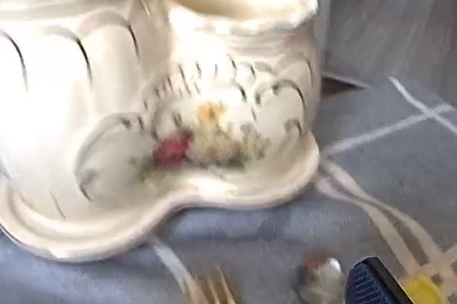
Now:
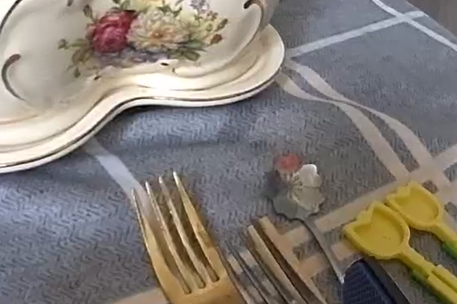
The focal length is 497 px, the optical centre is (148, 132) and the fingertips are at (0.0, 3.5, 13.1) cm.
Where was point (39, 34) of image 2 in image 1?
[113, 154]
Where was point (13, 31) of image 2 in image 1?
[91, 152]
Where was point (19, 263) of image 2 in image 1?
out of view
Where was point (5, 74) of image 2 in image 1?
[83, 184]
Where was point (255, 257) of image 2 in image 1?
out of view
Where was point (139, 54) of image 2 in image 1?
[194, 165]
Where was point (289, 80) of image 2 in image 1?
[322, 179]
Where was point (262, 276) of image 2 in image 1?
out of view
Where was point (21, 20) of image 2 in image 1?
[99, 143]
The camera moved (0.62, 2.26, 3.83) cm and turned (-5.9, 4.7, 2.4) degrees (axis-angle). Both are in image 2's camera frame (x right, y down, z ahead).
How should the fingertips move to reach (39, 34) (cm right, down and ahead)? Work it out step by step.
Same point in image 1: (113, 154)
Lens distortion: small
Without the rotation = (113, 154) rotated by (5.9, -4.7, -2.4) degrees = (72, 105)
Disparity in y = 105 - 34 = 71 px
Pixels from centre = 105 - 132 = -27 px
Depth = (focal length × move down - pixels from centre × move ahead) / disparity = (497 × 2.26 - (-27) × 3.83) / 71 = (1123.22 - (-103.41)) / 71 = 1226.63 / 71 = 17.3 cm
Right of the camera ≈ -3.9 cm
Down from the camera ≈ -3.5 cm
From the fingertips = (right, down, depth) - fingertips = (-3.9, -3.5, 17.3) - (0.0, 3.5, 13.1) = (-3.9, -7.0, 4.2) cm
Between the fingers? no
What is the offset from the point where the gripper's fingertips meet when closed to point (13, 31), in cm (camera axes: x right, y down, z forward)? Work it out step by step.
Same point in image 1: (91, 152)
Lens distortion: small
Without the rotation = (91, 152) rotated by (5.9, -4.7, -2.4) degrees = (49, 104)
Disparity in y = 104 - 31 = 73 px
Pixels from centre = 104 - 132 = -28 px
Depth = (focal length × move down - pixels from centre × move ahead) / disparity = (497 × 2.26 - (-28) × 3.83) / 73 = (1123.22 - (-107.24)) / 73 = 1230.46 / 73 = 16.9 cm
Right of the camera ≈ -4.8 cm
Down from the camera ≈ -3.5 cm
From the fingertips = (right, down, depth) - fingertips = (-4.8, -3.5, 16.9) - (0.0, 3.5, 13.1) = (-4.8, -7.0, 3.8) cm
Between the fingers? no
